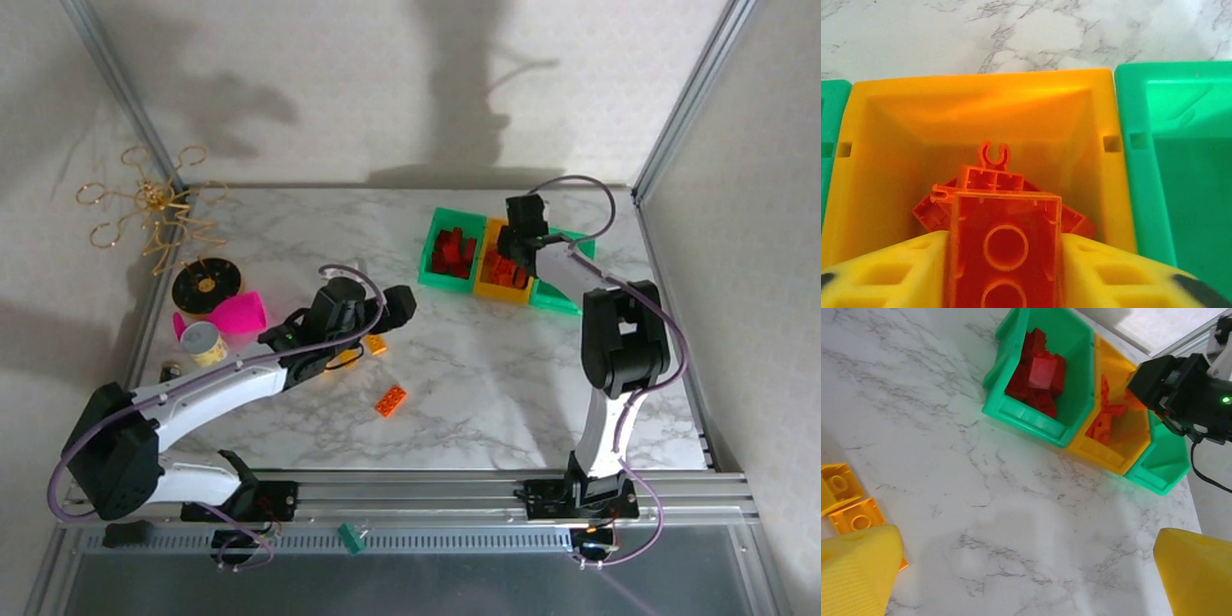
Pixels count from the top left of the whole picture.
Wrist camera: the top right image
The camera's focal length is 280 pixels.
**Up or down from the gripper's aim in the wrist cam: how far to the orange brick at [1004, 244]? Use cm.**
Moving 0.5 cm up aligns it.

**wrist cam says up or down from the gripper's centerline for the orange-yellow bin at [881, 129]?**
Up, in the image.

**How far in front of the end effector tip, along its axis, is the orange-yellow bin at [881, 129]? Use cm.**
Looks like 5.6 cm.

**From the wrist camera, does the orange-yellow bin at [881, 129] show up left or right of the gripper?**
Hmm, left.

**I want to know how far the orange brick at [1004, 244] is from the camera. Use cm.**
Around 8.8 cm.

